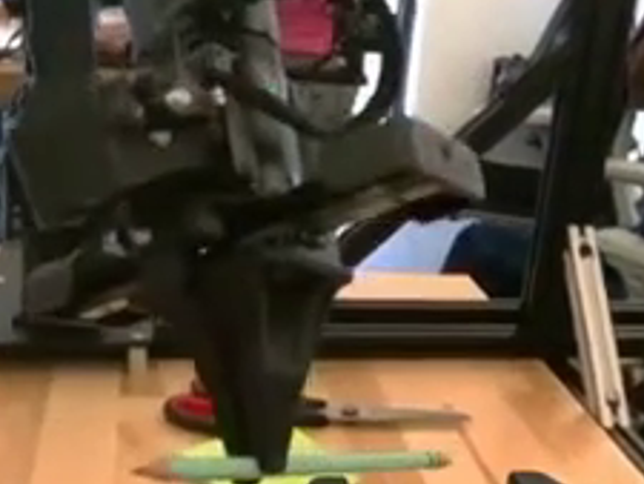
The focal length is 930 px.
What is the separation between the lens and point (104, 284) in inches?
13.62

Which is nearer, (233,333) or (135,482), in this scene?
(233,333)

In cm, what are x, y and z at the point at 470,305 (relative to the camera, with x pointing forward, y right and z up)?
(76.0, 12.2, -5.3)

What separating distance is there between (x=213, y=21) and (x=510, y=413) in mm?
400

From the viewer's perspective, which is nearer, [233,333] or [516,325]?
[233,333]

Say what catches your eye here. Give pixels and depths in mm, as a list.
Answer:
- table (505, 439): 600 mm

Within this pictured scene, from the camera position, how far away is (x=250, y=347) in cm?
32.6

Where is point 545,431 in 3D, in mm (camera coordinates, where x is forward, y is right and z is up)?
(618, 152, -129)

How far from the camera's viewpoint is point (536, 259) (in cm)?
70.8

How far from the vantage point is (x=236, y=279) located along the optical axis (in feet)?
1.058

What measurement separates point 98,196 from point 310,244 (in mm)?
73

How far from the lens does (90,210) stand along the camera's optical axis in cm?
30.5

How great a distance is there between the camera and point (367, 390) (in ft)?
2.145

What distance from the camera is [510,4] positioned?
4160mm

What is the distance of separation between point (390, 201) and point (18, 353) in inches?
16.79

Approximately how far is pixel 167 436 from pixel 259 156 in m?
0.305

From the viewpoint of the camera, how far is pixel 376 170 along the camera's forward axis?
0.294m
